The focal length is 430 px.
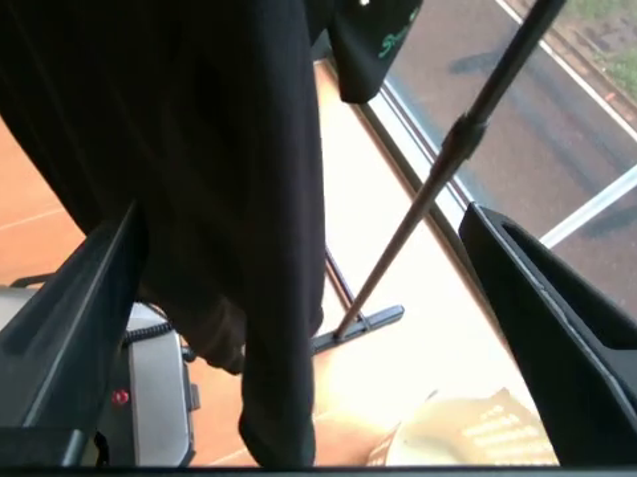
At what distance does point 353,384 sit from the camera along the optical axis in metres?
1.119

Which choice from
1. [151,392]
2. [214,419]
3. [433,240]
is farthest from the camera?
[433,240]

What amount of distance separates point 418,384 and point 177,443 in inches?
24.98

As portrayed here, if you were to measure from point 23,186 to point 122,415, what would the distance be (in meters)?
0.830

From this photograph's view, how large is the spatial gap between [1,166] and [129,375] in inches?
34.73

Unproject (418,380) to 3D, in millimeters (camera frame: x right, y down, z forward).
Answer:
(256, 370, 1139)

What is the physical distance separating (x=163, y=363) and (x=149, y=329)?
82mm

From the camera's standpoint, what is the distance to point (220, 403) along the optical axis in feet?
3.454

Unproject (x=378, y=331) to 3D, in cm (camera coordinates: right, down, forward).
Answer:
(16.1, 25.4, 118.4)

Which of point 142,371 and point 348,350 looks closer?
point 142,371

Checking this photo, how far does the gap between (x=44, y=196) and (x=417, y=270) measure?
1120 mm

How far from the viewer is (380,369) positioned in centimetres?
114.2

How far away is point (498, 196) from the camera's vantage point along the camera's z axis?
1.292 m

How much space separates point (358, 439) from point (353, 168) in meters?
0.799

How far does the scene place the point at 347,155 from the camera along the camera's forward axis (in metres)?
1.433

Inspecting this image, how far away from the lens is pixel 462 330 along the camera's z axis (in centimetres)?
121.1

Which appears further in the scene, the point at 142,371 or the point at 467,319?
the point at 467,319

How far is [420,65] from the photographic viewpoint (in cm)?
142.0

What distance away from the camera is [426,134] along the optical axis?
1.429 m

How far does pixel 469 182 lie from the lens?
1.367 metres

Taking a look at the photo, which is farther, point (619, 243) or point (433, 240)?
point (433, 240)

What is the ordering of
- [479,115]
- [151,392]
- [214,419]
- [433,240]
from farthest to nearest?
1. [433,240]
2. [214,419]
3. [151,392]
4. [479,115]

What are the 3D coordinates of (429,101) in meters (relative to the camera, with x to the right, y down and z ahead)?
(0.358, -0.449, 1.444)
